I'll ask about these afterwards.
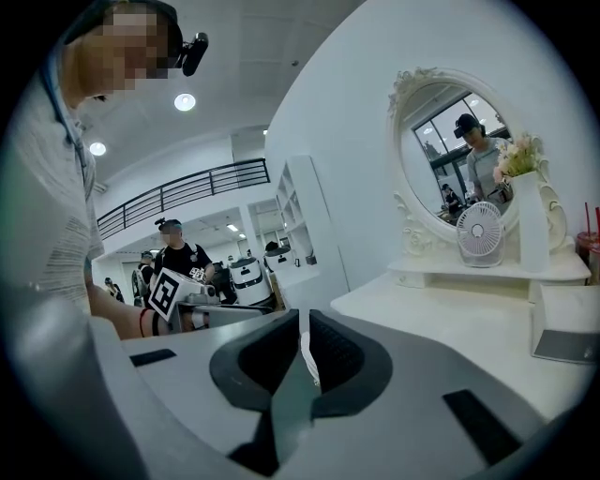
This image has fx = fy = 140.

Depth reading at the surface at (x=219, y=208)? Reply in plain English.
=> I'd say 3.18 m.
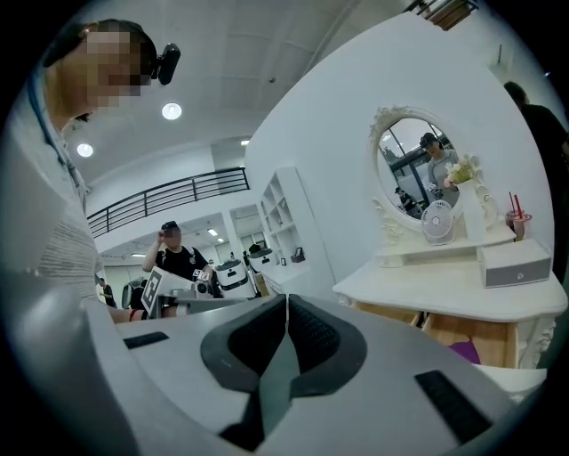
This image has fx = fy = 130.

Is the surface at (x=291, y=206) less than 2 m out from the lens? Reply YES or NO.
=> YES
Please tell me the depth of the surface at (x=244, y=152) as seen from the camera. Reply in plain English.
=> Depth: 4.07 m.
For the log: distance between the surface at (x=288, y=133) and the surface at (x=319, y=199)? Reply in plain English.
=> ~0.91 m
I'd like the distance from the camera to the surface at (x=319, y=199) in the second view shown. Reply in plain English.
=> The depth is 1.29 m.
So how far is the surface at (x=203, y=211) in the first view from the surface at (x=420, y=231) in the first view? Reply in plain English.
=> Looks like 4.04 m.
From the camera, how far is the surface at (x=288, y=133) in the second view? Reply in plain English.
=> About 1.41 m.
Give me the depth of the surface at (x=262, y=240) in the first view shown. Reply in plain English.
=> Roughly 4.49 m from the viewpoint.
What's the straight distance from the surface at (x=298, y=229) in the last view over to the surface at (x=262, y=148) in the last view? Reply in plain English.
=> Close to 1.75 m.
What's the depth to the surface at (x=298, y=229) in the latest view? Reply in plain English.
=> Maybe 1.39 m.
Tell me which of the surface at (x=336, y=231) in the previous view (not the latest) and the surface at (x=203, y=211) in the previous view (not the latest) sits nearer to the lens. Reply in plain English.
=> The surface at (x=336, y=231) in the previous view (not the latest), I think.
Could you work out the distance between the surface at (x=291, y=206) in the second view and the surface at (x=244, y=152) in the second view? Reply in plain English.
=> 3.83 m or so.
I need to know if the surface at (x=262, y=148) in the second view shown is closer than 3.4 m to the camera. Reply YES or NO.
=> YES
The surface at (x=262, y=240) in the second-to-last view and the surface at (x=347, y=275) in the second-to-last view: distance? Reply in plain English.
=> Looks like 3.66 m.
